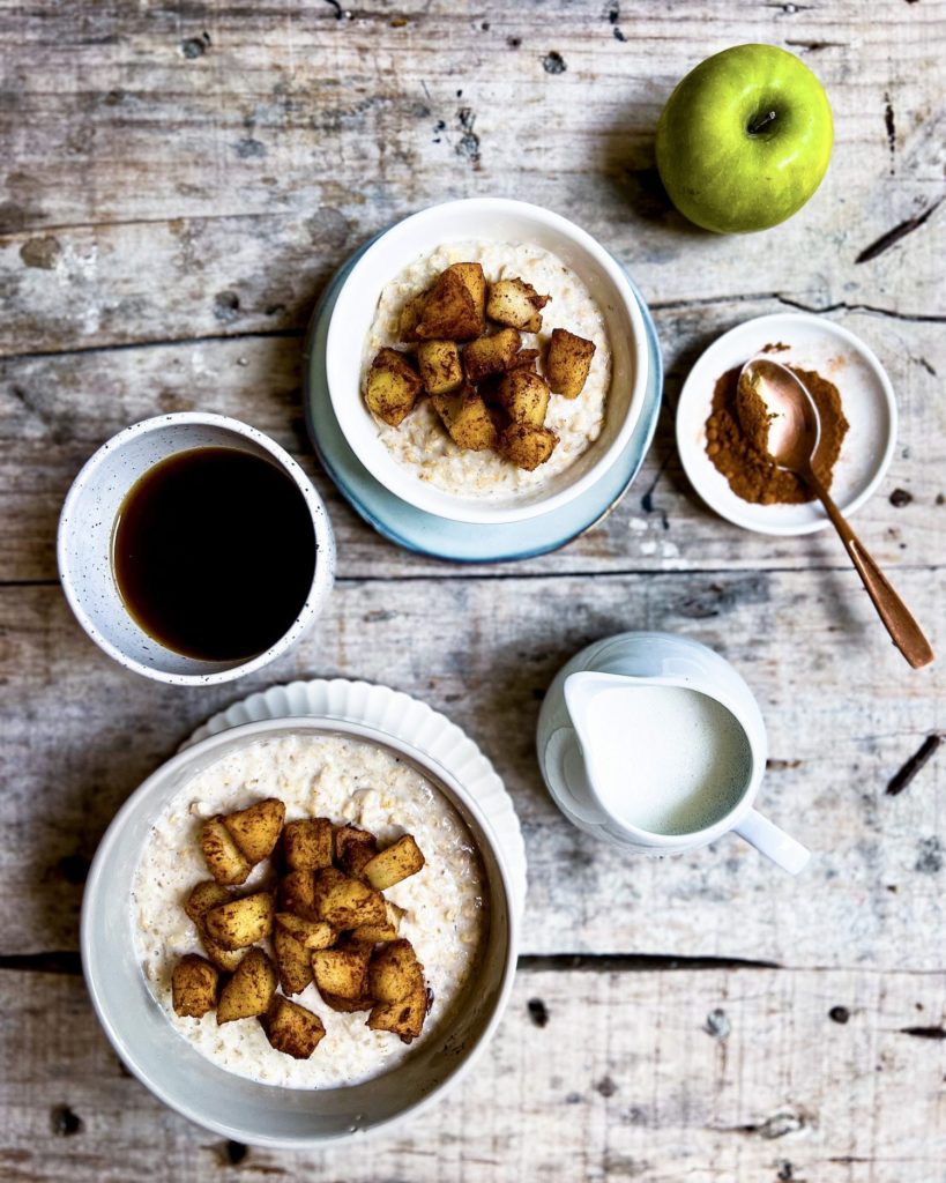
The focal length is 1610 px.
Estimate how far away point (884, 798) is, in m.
0.689
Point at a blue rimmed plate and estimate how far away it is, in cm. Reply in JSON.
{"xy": [449, 530], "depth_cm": 65.5}
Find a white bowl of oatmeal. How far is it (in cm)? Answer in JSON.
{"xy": [348, 1046], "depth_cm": 62.0}
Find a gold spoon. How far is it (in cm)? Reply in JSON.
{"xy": [794, 452], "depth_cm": 66.8}
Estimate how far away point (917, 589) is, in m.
0.686
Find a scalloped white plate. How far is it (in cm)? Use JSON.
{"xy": [394, 726], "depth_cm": 65.2}
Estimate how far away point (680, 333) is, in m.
0.680
